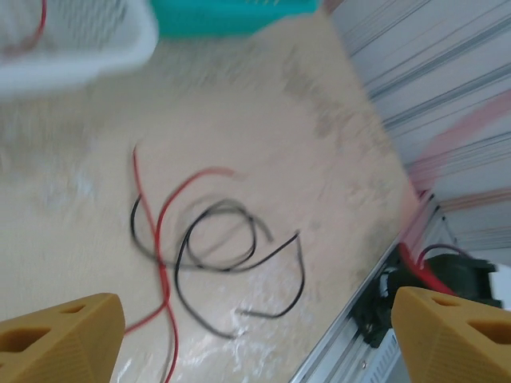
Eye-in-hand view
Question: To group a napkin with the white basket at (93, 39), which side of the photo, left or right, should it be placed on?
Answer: Left.

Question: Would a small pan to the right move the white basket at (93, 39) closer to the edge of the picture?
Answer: Yes.

